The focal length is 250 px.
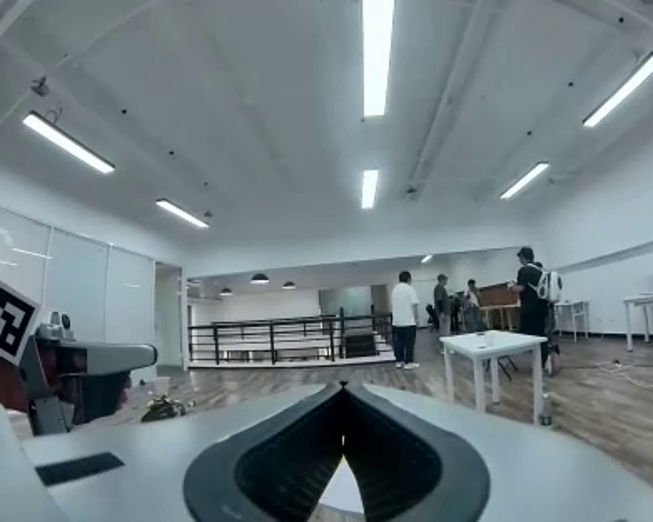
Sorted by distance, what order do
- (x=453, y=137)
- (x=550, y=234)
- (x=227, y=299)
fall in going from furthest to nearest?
(x=227, y=299), (x=550, y=234), (x=453, y=137)

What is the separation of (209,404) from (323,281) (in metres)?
3.626

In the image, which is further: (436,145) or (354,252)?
(354,252)

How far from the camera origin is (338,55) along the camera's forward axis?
223.7cm

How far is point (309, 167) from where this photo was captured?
4255 mm

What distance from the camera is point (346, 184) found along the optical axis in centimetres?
476.3

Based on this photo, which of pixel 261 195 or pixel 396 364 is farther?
pixel 261 195

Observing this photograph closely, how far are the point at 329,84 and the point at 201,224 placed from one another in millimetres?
3153

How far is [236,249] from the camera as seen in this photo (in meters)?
5.452

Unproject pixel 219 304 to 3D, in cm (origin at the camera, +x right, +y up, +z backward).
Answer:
(-267.8, -108.0, -604.3)

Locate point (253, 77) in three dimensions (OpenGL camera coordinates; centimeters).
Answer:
(-86.4, 209.4, -247.6)

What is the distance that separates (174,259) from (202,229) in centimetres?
93.8

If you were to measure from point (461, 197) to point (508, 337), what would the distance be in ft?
13.784

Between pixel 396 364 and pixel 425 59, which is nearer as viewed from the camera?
pixel 425 59

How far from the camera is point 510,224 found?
16.075ft

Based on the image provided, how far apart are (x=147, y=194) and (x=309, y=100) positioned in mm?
3676

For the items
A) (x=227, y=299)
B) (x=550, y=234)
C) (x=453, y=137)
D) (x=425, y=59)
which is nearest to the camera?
(x=425, y=59)

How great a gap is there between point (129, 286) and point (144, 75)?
334.5 centimetres

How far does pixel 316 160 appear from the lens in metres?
4.074

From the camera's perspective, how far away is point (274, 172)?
4.365 metres

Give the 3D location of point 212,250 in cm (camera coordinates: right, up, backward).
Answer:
(-258.4, 22.8, -550.6)

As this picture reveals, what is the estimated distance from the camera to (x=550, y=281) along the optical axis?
2326mm

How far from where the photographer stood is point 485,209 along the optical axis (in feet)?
16.511
